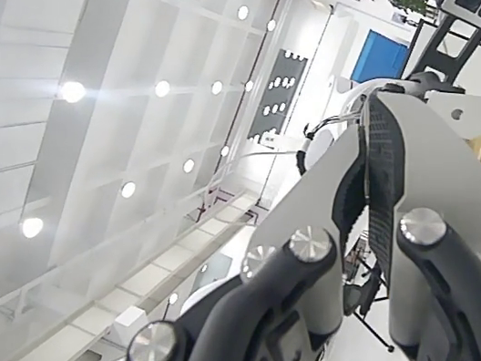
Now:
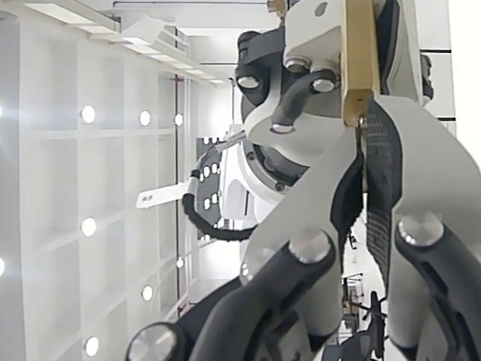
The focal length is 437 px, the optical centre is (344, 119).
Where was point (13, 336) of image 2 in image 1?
[67, 155]
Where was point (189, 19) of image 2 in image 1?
out of view
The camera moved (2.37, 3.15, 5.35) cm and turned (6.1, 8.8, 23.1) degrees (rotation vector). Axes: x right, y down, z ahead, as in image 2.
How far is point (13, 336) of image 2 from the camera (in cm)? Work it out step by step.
Same point in image 1: (67, 155)
Lens distortion: too large to triangulate
Estimated depth ≈ 363.5 cm
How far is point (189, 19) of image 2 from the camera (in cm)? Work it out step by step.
Same point in image 1: out of view, so can't triangulate
Estimated depth ≈ 515.8 cm
